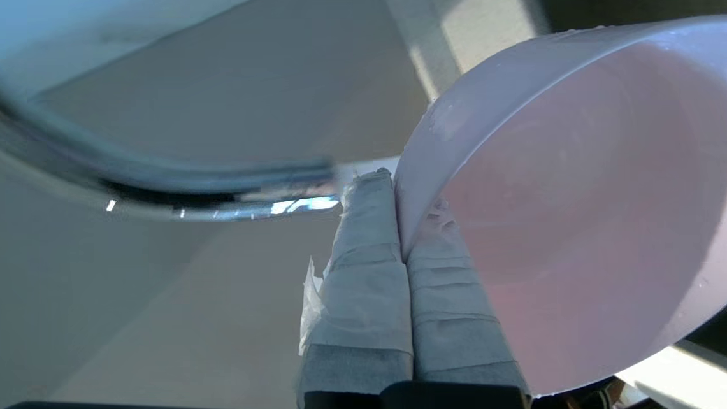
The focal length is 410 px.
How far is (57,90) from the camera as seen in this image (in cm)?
45.2

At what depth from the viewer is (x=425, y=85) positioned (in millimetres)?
574

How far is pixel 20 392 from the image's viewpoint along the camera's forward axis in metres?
0.469

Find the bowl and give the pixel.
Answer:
[589, 220]

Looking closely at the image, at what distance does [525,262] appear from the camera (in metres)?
0.202
